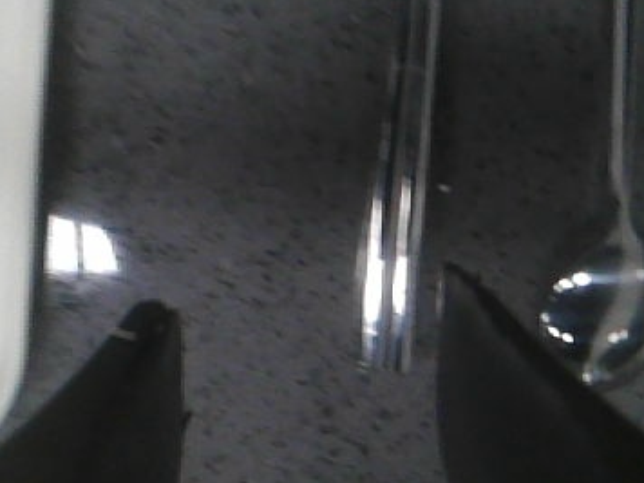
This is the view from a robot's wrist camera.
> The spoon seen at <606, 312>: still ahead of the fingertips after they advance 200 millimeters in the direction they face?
nope
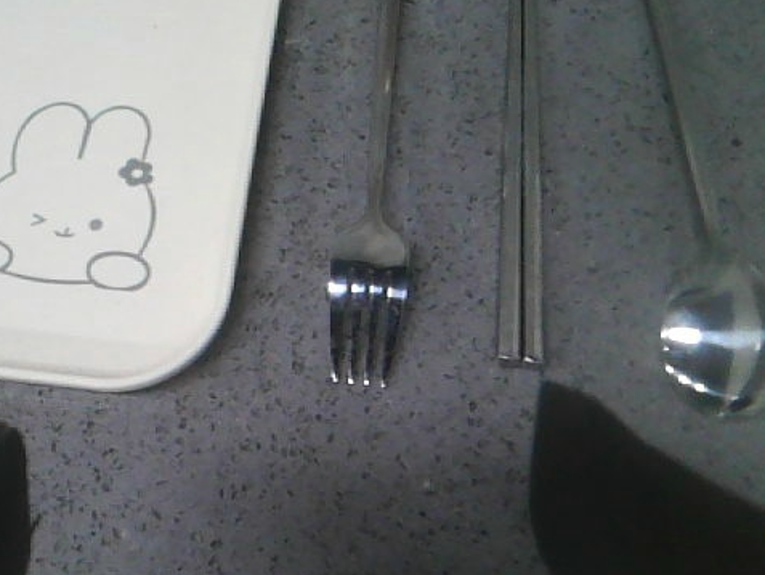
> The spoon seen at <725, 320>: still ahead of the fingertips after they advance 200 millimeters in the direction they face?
nope
